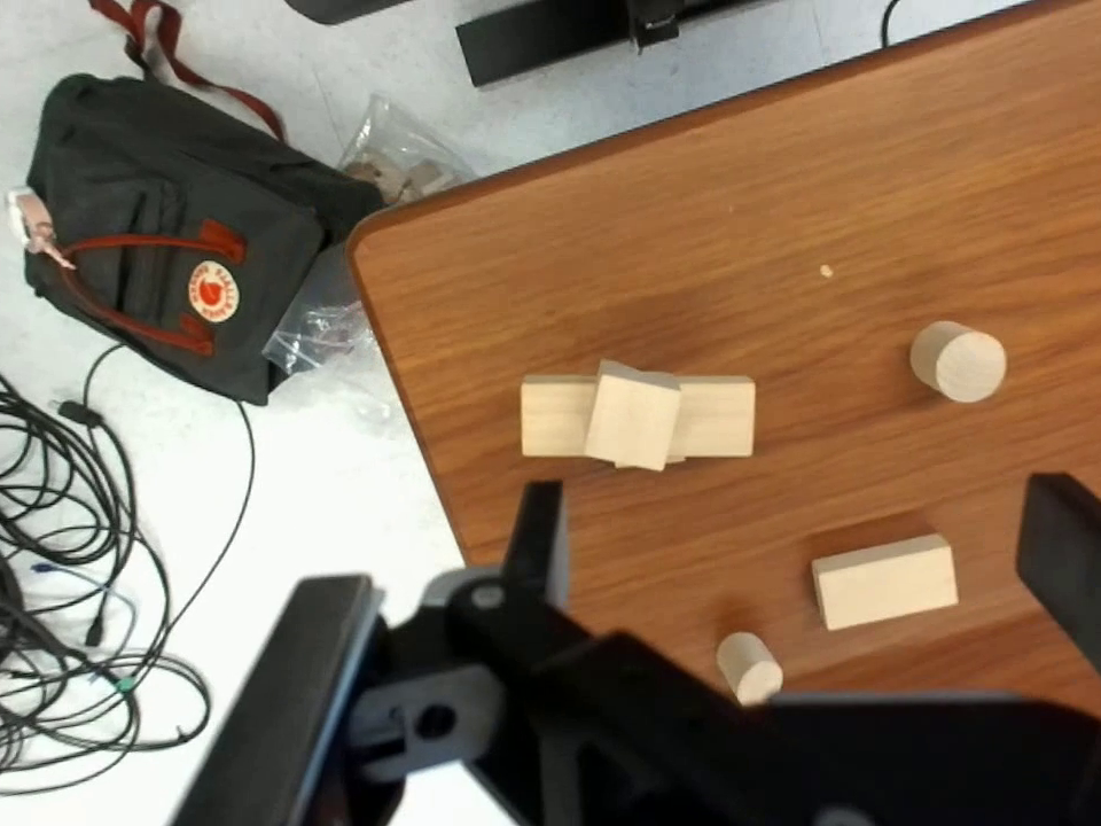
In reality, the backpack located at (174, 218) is 29.5 cm wide.
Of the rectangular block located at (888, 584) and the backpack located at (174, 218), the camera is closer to the rectangular block.
